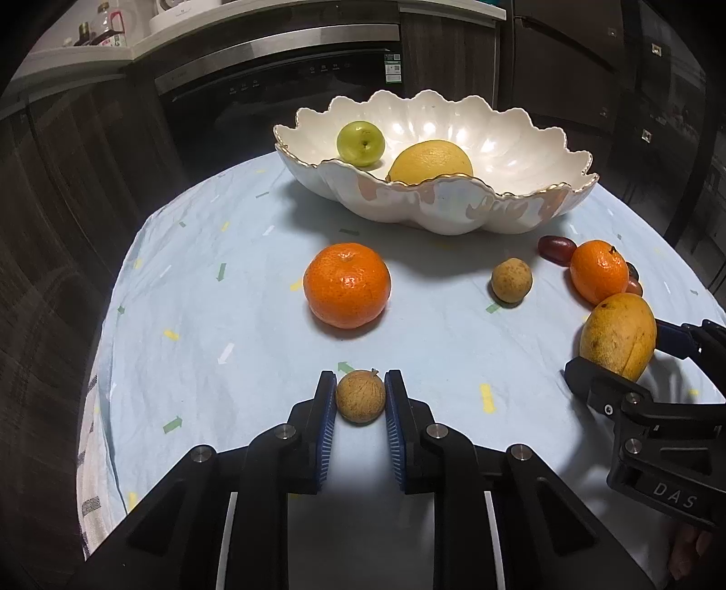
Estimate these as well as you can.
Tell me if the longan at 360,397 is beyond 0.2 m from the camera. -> no
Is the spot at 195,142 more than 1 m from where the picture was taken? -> no
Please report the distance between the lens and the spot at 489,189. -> It's roughly 0.115 m from the lens.
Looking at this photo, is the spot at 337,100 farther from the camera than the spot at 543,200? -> yes
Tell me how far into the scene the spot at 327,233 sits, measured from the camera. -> Estimated at 0.203 m.
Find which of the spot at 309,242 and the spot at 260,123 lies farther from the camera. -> The spot at 260,123 is further away.
